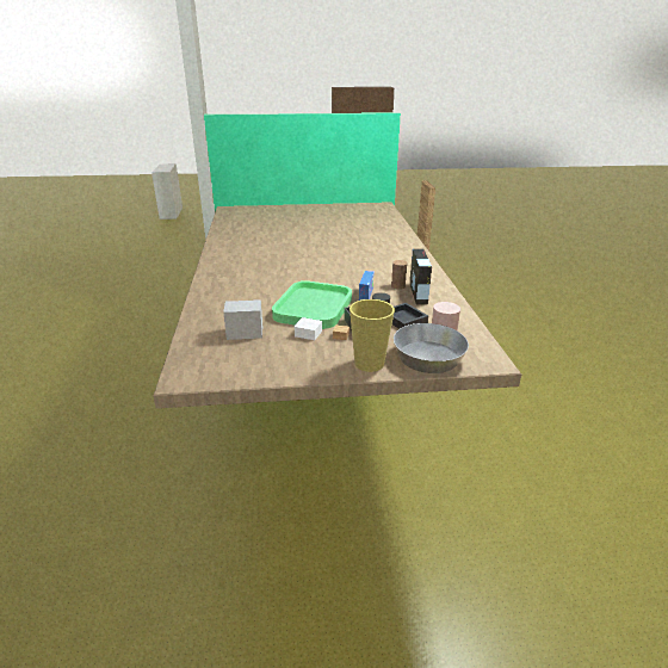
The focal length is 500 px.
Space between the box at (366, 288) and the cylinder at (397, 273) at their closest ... 4.7 cm
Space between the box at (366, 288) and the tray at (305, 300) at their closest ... 1.8 cm
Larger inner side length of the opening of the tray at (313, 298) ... 16.3 cm
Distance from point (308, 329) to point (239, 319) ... 13.5 cm
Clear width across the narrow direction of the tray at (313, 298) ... 12.9 cm
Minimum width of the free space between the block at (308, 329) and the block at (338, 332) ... 2.8 cm
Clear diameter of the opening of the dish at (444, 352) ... 13.4 cm
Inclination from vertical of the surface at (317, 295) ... 89°
